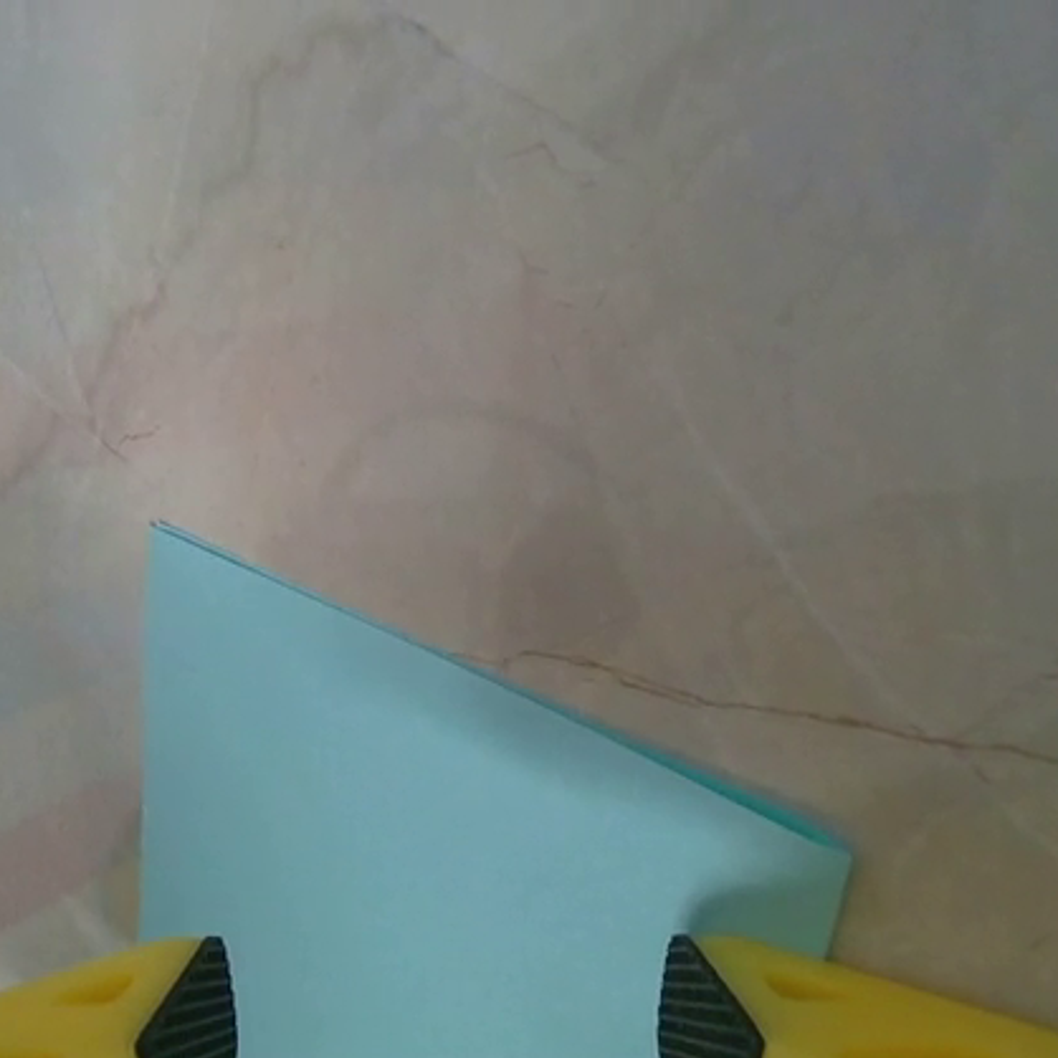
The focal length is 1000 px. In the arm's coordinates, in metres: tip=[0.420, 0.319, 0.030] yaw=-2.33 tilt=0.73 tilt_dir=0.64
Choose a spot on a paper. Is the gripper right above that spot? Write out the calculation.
Paper: at (446, 879)
Going straight down, the gripper lands at: (542, 910)
Gap right in the picture ≈ -0.013 m
Gap up in the picture ≈ -0.002 m
Picture right, in the arm's axes = (cos(yaw), sin(yaw)) = (cos(-2.33), sin(-2.33)) = (-0.688, -0.725)
Picture up, in the arm's axes = (-sin(yaw), cos(yaw)) = (0.725, -0.688)
Move = gap right × picture right + gap up × picture up = -0.013 × (-0.688, -0.725) + (-0.002) × (0.725, -0.688) = (0.007, 0.011) m
New position = tip + move = (0.420, 0.319) + (0.007, 0.011) = (0.427, 0.330) m
Length of the move = √(0.007² + 0.011²) = 0.013 m
Lined up (within 0.02 m)? 0.013 < 0.02, so yes
